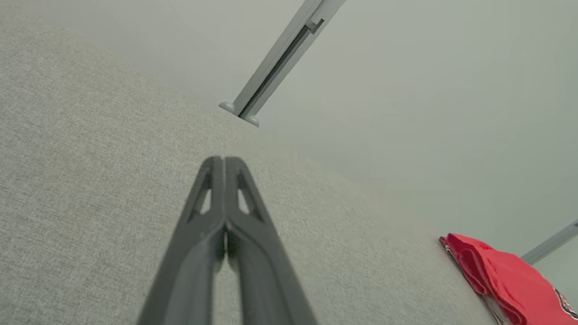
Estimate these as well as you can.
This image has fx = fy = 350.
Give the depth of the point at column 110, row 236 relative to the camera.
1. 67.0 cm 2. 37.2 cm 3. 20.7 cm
3.
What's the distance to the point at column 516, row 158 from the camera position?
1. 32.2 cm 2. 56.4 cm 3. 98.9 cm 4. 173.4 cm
3.
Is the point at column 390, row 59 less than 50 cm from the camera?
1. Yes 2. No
2.
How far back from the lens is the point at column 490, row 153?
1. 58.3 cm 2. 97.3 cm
2.
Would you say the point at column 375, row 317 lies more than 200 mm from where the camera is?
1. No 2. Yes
2.
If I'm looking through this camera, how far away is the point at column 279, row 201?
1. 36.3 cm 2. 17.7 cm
1.
